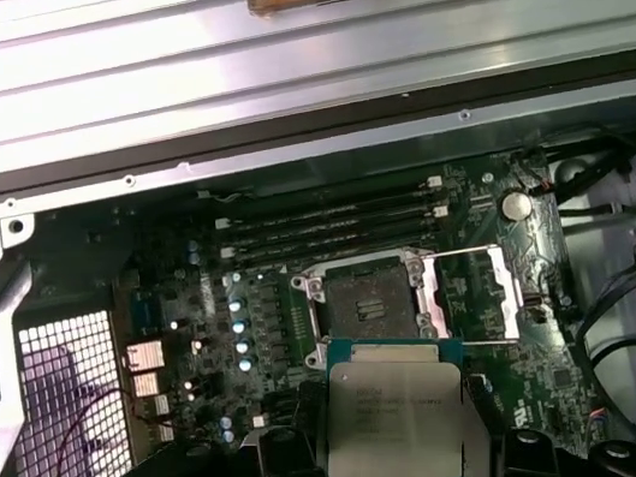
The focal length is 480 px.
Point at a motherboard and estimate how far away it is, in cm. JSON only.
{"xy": [239, 287], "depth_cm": 33.6}
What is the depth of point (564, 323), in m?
0.331
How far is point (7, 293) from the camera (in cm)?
20.6
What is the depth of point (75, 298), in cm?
26.1
